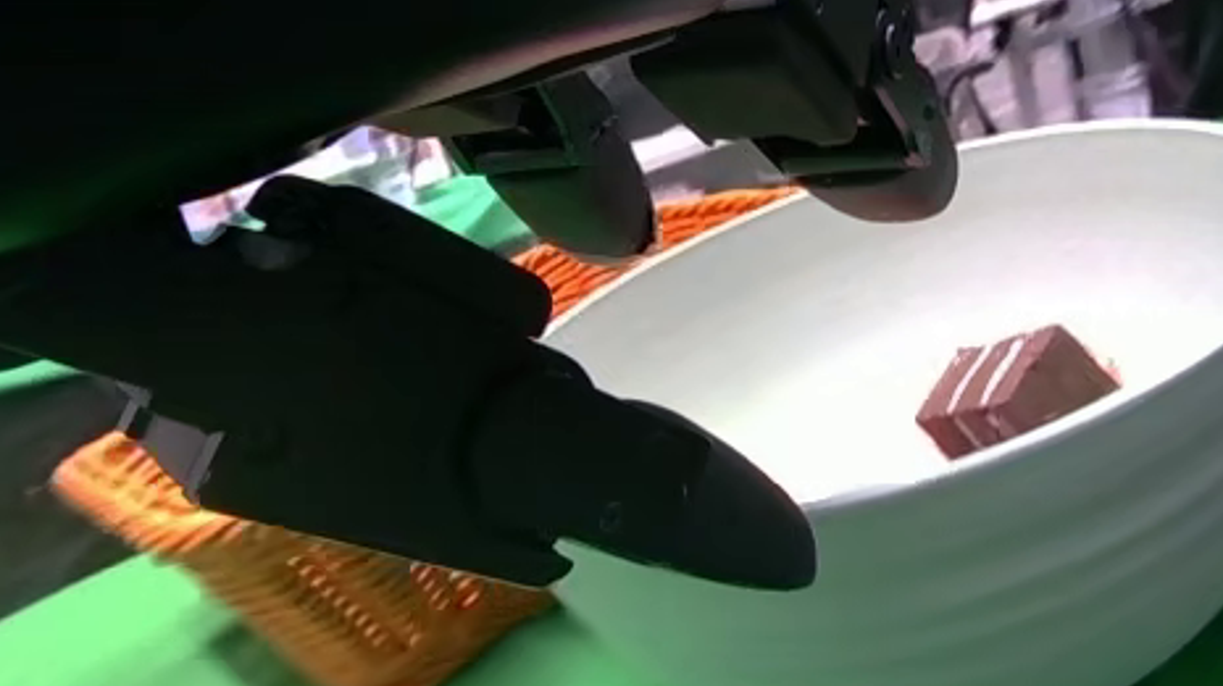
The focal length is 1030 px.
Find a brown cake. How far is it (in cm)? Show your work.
Location: (1013, 385)
Edge pixels: (916, 420), (1090, 353)
Size in the image = sqrt((1090 - 916)**2 + (420 - 353)**2) = 186 px
Actual size ~ 4.4 cm
Distance from the camera = focal length * actual size / size in the image = 1030 * 4.4 / 186 = 24.4 cm
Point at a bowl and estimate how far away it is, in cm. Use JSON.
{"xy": [1063, 534], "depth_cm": 16.8}
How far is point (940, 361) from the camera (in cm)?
32.2
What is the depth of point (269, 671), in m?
0.348
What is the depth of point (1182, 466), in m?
0.173
